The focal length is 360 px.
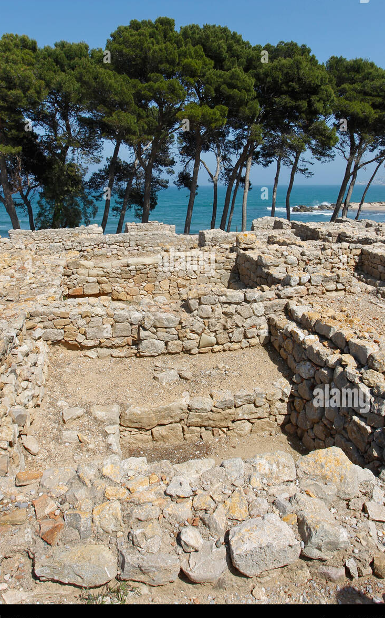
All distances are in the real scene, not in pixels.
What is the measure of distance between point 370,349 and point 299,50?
72.9 ft

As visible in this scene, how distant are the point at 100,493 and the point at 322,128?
72.3ft

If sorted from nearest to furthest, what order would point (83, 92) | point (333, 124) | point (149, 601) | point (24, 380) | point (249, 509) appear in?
point (149, 601) → point (249, 509) → point (24, 380) → point (83, 92) → point (333, 124)

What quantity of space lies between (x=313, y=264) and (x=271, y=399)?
5.56 m

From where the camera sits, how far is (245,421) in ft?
18.3

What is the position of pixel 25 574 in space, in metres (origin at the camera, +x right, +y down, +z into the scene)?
(-1.14, 1.81, 2.59)

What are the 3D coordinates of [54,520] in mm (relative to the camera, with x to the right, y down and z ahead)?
(-1067, 1625, 2894)

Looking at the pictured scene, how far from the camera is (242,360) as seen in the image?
21.1 ft

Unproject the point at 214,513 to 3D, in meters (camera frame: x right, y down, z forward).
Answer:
(0.17, 1.61, 2.98)

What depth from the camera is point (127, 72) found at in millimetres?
18163

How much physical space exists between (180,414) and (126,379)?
1126 millimetres

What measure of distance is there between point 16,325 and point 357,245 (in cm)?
898

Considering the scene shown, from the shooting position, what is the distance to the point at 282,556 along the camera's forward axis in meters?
2.75

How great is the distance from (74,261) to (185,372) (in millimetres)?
6578

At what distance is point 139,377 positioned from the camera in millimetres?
5898

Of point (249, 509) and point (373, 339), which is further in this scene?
point (373, 339)

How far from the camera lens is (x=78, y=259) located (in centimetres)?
1125

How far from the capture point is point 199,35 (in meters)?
19.2

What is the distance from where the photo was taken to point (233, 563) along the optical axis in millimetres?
2715

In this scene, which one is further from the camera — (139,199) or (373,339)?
(139,199)

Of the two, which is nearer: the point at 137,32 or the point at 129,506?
the point at 129,506

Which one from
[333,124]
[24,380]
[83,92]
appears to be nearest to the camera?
[24,380]

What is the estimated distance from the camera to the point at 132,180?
2206cm
